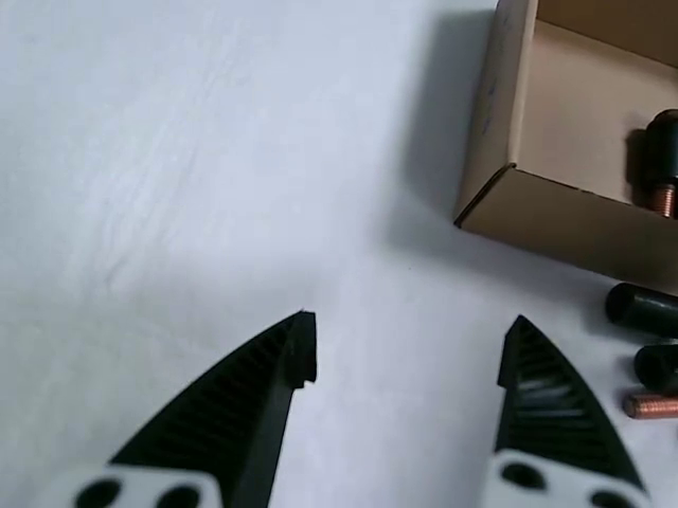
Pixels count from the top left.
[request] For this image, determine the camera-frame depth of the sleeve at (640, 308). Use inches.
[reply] 8 in or so.
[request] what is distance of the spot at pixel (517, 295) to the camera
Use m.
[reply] Around 0.21 m.
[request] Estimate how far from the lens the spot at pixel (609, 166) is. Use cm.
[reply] Roughly 26 cm.
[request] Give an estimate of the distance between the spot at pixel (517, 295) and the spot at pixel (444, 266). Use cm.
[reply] It's about 4 cm.
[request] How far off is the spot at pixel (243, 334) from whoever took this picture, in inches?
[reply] Approximately 7 in.
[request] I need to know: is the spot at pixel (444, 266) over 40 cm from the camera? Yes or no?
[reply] no
